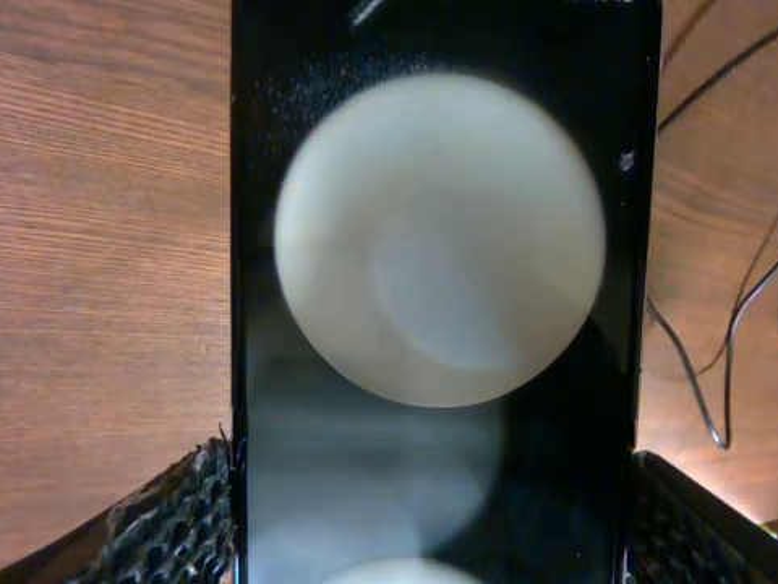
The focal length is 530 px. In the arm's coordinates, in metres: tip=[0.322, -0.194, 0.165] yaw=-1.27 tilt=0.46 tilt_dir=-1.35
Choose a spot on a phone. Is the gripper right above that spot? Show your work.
Phone: pixel (451, 484)
Spot straight below the gripper: (430, 473)
Offset right in the image: about 0.003 m
Offset up in the image: about -0.003 m
Image right, in the arm's axes = (cos(yaw), sin(yaw)) = (cos(-1.27), sin(-1.27)) = (0.296, -0.955)
Image up, in the arm's axes = (-sin(yaw), cos(yaw)) = (0.955, 0.296)
Move = offset right * image right + offset up * image up = 0.003 * (0.296, -0.955) + (-0.003) * (0.955, 0.296) = (-0.002, -0.004) m
Target = tip + move = (0.322, -0.194) + (-0.002, -0.004) = (0.320, -0.198) m
Length of the move = sqrt((-0.002)^2 + (-0.004)^2) = 0.004 m
Lined up (within 0.02 m)? 0.004 < 0.02, so yes
